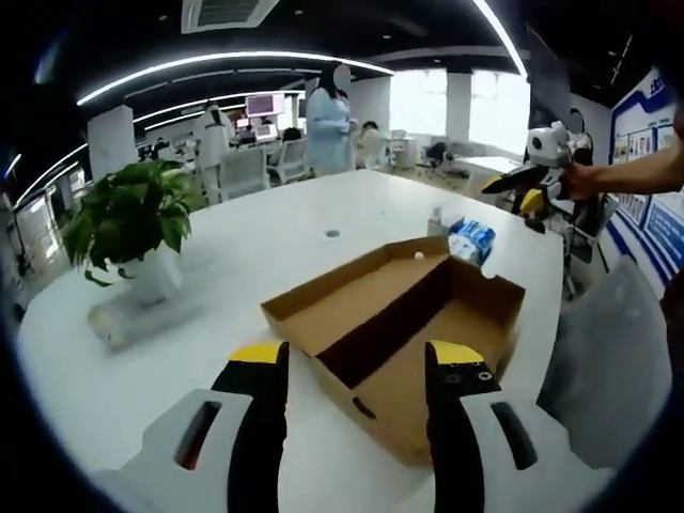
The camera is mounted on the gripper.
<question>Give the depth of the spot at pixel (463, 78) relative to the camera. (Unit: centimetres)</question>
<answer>346.1 cm</answer>
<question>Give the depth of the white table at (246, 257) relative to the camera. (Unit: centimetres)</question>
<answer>52.6 cm</answer>
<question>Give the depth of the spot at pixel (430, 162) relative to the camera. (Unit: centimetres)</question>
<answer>434.4 cm</answer>
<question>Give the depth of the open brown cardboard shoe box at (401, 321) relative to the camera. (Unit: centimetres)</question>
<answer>31.8 cm</answer>
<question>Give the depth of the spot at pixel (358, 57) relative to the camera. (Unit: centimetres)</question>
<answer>396.6 cm</answer>
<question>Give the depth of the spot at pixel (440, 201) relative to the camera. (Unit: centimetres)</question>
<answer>88.2 cm</answer>
